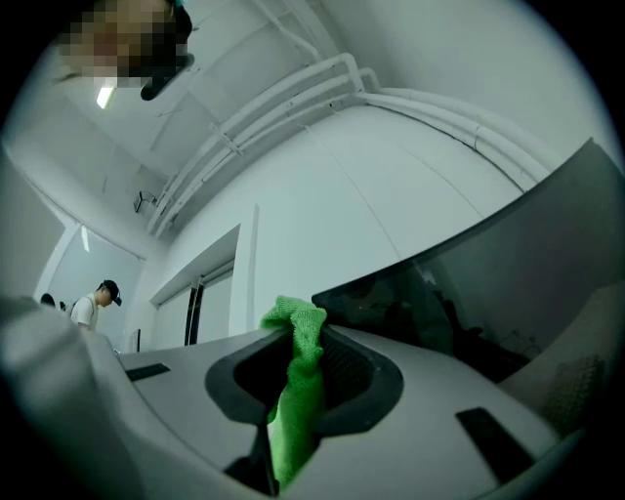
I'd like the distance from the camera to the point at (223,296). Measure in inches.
34.8 in
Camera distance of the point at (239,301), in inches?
18.9 in
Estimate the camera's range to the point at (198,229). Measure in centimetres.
125.3 cm
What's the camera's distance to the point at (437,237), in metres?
0.297 m
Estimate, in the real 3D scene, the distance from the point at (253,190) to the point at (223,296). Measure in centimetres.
74.6 cm
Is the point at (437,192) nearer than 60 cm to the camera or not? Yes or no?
Yes
